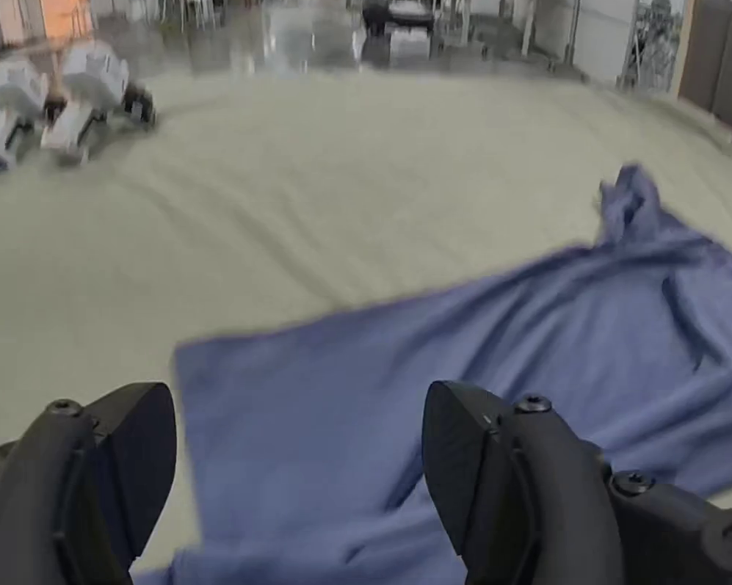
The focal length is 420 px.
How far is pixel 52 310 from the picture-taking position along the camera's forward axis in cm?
31.0

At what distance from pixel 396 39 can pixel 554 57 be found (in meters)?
1.520

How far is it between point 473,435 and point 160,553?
0.681 feet

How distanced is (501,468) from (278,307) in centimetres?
28.5

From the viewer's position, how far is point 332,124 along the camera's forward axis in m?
0.654

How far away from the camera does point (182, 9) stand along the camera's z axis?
4.014 meters

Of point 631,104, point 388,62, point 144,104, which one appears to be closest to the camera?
point 144,104

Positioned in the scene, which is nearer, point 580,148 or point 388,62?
point 580,148

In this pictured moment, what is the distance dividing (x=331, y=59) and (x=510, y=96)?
267.3 centimetres

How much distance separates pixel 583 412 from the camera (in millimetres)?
291

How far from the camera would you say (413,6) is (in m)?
3.270

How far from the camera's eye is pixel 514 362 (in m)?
0.321

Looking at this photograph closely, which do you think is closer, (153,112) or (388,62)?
(153,112)

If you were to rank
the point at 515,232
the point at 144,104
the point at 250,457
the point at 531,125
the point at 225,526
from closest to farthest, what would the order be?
the point at 225,526 < the point at 250,457 < the point at 515,232 < the point at 144,104 < the point at 531,125

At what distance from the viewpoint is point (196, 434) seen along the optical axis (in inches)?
10.09

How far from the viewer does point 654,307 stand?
0.372 meters

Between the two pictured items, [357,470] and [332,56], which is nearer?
[357,470]

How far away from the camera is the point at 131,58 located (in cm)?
320.1

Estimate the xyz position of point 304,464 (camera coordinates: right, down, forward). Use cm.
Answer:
(-3.5, 11.1, 25.3)

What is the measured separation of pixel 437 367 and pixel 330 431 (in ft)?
0.310

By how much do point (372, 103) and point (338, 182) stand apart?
0.328m

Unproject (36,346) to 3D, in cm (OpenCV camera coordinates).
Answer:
(-27.2, 6.1, 27.8)

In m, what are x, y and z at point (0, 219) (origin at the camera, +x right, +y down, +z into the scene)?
(-0.479, -0.072, 0.398)
